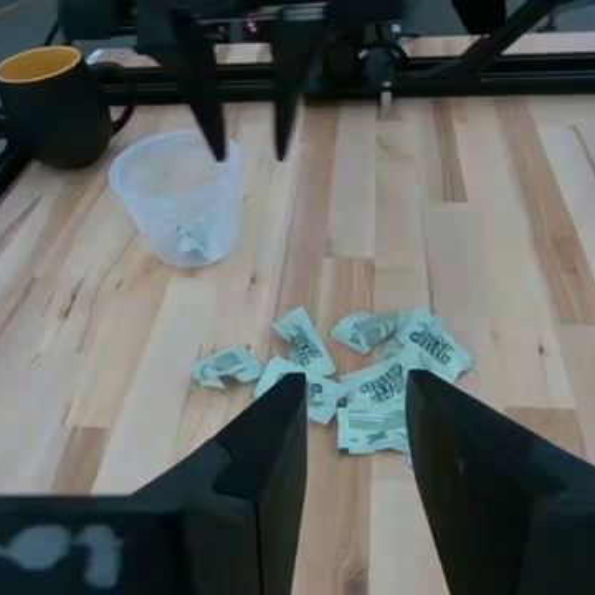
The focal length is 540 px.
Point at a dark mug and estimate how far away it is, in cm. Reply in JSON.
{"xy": [53, 116], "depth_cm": 54.3}
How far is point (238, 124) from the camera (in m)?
0.647
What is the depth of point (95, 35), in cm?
29.0
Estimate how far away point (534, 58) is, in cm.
68.2
